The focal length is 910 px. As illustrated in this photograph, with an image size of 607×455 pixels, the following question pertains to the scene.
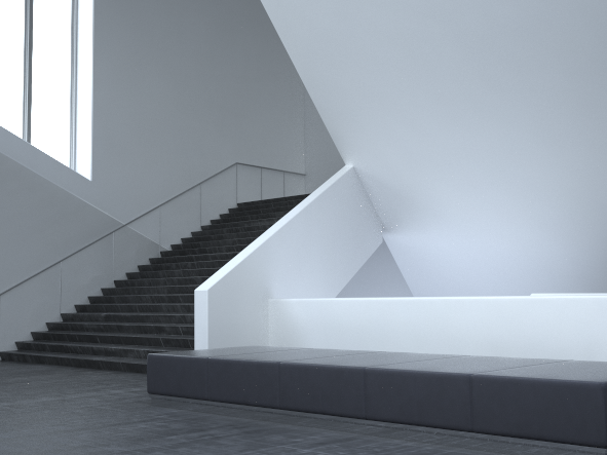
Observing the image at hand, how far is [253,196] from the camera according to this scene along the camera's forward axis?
25.5 m

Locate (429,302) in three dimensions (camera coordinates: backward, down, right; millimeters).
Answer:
(-12262, 1013, 1708)

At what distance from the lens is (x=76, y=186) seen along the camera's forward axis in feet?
66.2

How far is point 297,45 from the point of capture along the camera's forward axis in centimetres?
1601

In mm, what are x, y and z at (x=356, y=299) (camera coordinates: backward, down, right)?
(-13358, 1049, 786)

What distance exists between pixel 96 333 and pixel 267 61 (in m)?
11.5

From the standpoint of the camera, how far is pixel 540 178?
14411mm

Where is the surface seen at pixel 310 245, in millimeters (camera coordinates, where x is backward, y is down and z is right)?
(-16496, 330, 137)

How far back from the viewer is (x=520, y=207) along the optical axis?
51.1 feet

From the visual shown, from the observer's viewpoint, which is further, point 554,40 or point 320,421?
point 554,40

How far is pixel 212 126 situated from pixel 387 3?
451 inches

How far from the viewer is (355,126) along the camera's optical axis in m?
17.1

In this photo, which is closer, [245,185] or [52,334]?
[52,334]

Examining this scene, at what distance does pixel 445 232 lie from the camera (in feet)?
60.0

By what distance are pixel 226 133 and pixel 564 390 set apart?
19.1 meters

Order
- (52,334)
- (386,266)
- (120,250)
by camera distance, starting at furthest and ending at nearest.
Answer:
1. (386,266)
2. (120,250)
3. (52,334)

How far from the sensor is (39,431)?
8686 millimetres

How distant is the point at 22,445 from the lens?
7965 mm

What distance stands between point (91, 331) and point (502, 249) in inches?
316

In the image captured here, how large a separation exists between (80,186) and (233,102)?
6057 millimetres

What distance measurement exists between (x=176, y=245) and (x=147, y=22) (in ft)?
17.9

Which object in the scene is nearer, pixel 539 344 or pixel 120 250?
pixel 539 344

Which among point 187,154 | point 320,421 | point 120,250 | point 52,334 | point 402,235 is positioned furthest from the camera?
point 187,154
